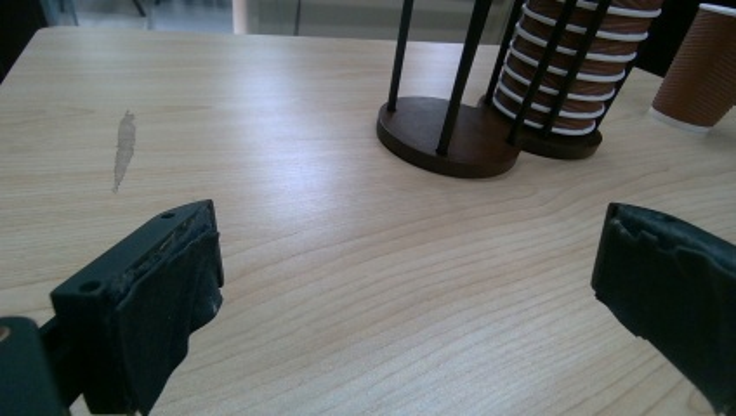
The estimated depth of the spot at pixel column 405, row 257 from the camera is 182 mm.
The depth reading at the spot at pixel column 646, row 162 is 319 mm.
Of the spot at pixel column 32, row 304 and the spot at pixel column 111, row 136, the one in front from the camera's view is the spot at pixel column 32, row 304.
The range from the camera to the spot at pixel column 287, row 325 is 144 mm.
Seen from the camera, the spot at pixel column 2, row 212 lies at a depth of 166 mm.
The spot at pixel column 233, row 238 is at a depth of 175 mm.
